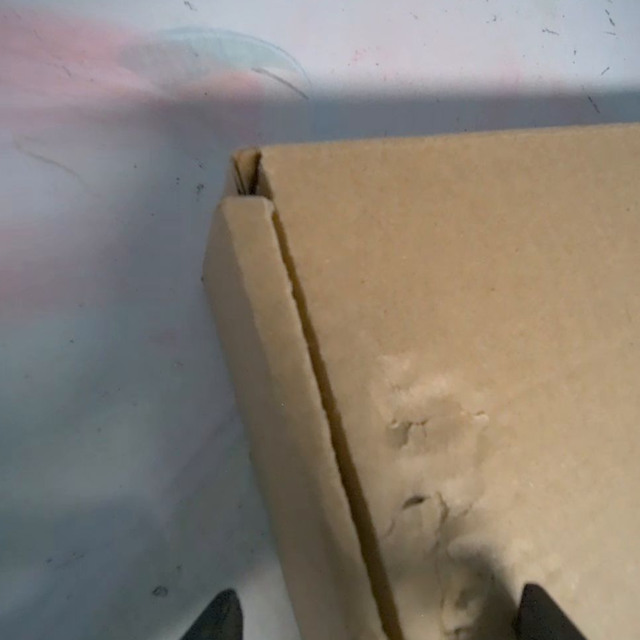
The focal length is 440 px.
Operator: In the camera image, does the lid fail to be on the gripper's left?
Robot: Yes.
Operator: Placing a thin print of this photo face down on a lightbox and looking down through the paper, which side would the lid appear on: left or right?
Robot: Left.
